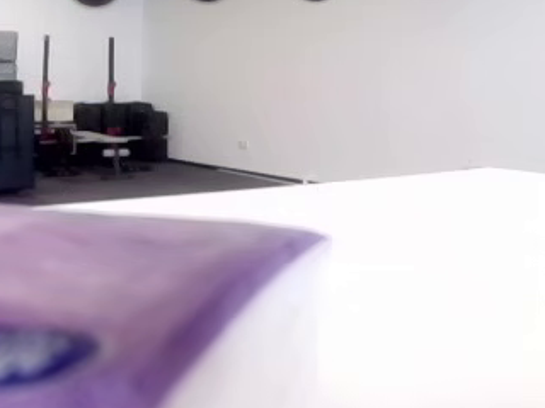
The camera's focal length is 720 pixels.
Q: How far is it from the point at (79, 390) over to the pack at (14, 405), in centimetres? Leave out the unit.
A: 0.5
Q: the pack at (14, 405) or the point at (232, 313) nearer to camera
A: pack at (14, 405)
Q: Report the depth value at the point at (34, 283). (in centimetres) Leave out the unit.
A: 7.0
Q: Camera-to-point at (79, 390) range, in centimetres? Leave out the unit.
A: 5.0
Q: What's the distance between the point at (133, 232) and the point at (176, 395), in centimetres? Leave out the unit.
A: 5.3
